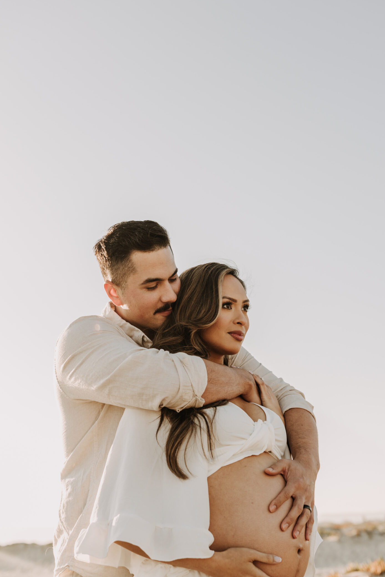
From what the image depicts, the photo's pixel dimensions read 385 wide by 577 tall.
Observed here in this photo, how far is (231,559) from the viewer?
237cm

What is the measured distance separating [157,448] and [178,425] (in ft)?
0.52

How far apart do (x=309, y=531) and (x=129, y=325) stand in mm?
1629

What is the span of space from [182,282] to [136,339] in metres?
0.59

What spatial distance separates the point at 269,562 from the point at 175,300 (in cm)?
178

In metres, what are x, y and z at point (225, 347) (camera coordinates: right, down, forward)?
(0.22, 0.40, 3.47)

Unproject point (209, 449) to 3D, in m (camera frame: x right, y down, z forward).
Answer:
(0.09, 0.83, 2.63)

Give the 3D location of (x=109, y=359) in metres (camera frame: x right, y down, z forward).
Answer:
(-0.42, 0.37, 2.68)

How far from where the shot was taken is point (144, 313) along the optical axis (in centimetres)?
360

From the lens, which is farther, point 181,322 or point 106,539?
point 181,322

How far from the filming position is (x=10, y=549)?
1437 centimetres

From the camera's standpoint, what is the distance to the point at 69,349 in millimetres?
2887

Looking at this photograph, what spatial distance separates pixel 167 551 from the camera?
7.72 ft

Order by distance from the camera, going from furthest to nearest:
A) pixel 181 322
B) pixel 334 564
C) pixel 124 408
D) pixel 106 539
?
pixel 334 564 → pixel 181 322 → pixel 124 408 → pixel 106 539

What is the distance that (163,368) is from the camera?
2.57 metres

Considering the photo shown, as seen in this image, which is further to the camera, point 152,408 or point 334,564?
point 334,564

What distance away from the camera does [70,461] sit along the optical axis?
2.88 m

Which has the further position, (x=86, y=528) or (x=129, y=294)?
(x=129, y=294)

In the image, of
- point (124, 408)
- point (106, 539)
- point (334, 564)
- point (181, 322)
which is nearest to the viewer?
point (106, 539)

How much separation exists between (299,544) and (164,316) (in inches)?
67.1

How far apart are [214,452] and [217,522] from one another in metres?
0.34

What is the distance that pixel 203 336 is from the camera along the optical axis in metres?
3.48

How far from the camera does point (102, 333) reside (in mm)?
2903
